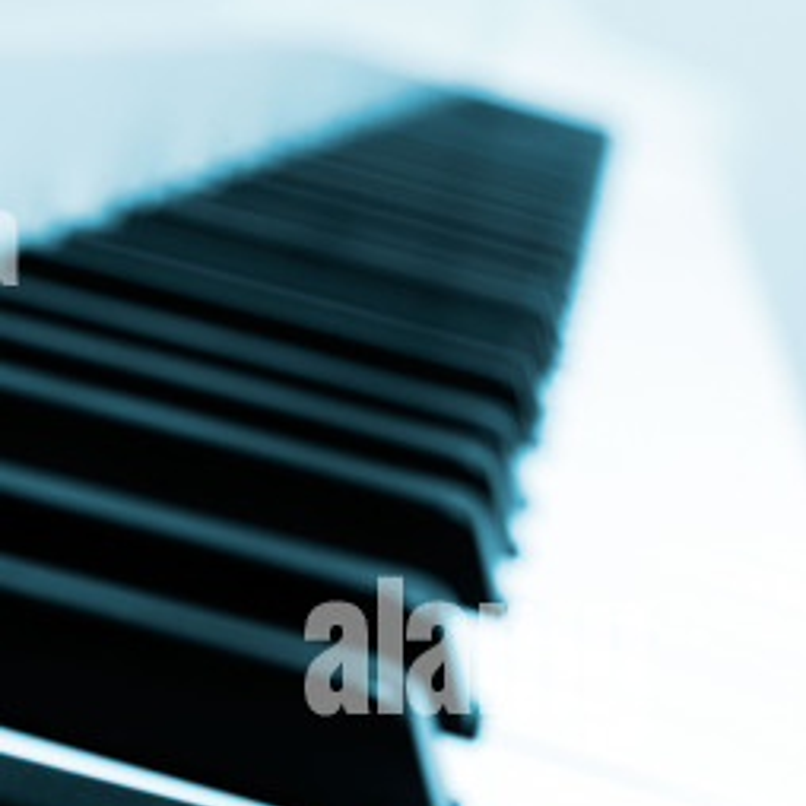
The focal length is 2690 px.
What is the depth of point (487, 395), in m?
0.465
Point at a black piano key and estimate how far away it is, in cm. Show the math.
Location: (290, 318)
Edges: (23, 255), (531, 388)
Size in the image = sqrt((531 - 23)**2 + (388 - 255)**2) = 525 px
True size ~ 8.8 cm
Distance from the camera = focal length * true size / size in the image = 2690 * 8.8 / 525 = 45.1 cm
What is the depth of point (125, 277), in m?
0.437
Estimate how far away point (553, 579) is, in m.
0.407
